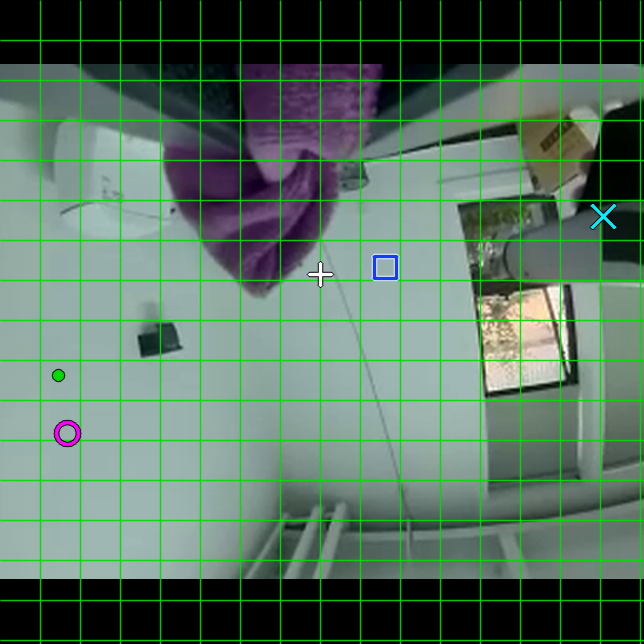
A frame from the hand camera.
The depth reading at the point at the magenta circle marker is 97 cm.
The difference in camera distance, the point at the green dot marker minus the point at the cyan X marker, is 85 cm.
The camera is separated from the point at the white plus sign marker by 237 cm.
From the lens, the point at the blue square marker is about 228 cm away.
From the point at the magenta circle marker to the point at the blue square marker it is 197 cm.
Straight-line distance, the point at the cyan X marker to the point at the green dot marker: 133 cm.
